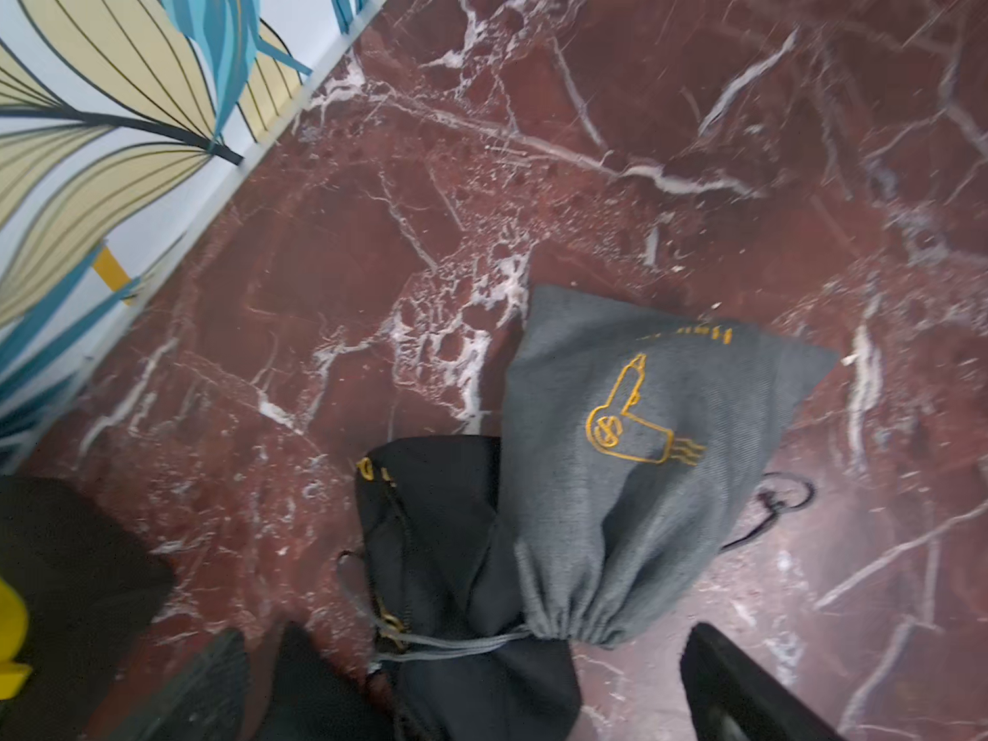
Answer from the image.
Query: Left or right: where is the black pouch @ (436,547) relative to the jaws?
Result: left
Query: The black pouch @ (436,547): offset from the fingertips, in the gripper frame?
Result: Left by 1.4cm / down by 8.0cm / forward by 10.6cm.
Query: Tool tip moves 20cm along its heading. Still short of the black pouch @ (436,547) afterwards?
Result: No.
